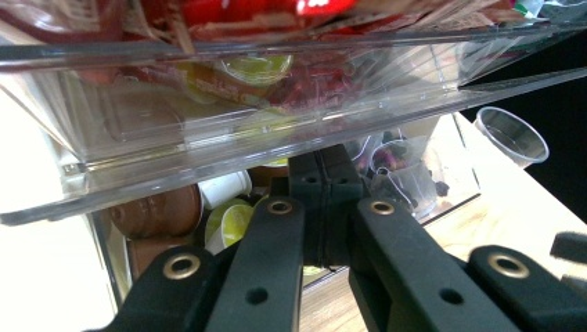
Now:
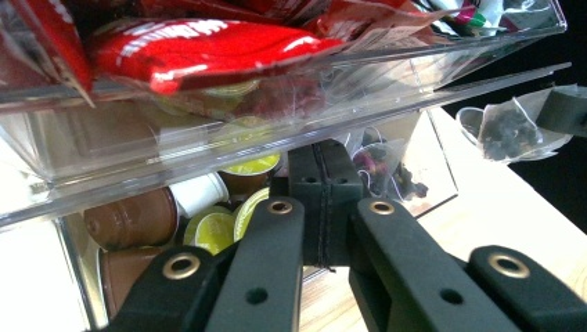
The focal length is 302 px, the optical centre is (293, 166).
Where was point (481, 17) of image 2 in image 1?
[521, 7]
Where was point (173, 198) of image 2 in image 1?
[198, 189]
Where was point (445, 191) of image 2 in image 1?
[467, 190]
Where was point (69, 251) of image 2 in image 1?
[98, 235]
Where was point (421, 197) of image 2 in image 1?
[442, 195]
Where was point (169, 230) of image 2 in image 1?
[192, 220]
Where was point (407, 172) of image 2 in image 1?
[428, 170]
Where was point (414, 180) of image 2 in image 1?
[435, 178]
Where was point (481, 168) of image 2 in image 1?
[497, 170]
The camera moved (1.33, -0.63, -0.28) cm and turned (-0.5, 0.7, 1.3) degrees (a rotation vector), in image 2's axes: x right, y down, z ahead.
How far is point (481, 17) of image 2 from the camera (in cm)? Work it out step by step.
Same point in image 1: (521, 7)
Lens distortion: small
Without the rotation = (521, 7) rotated by (0.5, -0.7, -1.3) degrees = (513, 0)
Disparity in x = 513 − 481 = 32 px
Pixels from centre = 513 − 293 = 220 px
Depth = (focal length × move right − pixels from centre × move ahead) / disparity = (302 × 1.33 − 220 × (-0.28)) / 32 = (401.66 − (-61.6)) / 32 = 463.26 / 32 = 14.5 cm
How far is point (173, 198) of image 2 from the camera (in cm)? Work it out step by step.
Same point in image 1: (198, 189)
Lens distortion: small
Without the rotation = (198, 189) rotated by (0.5, -0.7, -1.3) degrees = (195, 189)
Disparity in x = 195 − 173 = 22 px
Pixels from centre = 195 − 293 = -98 px
Depth = (focal length × move right − pixels from centre × move ahead) / disparity = (302 × 1.33 − (-98) × (-0.28)) / 22 = (401.66 − 27.44) / 22 = 374.22 / 22 = 17.0 cm
